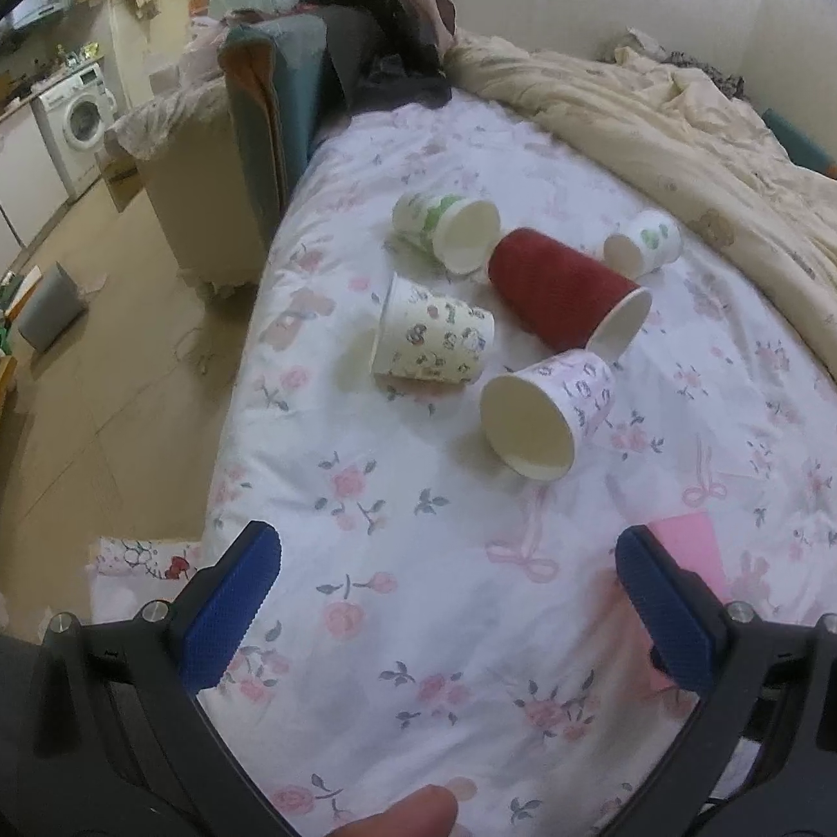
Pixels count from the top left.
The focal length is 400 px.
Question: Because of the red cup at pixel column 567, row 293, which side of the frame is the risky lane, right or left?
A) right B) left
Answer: A)

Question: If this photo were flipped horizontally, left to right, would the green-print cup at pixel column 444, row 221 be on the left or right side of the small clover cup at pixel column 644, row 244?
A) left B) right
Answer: B)

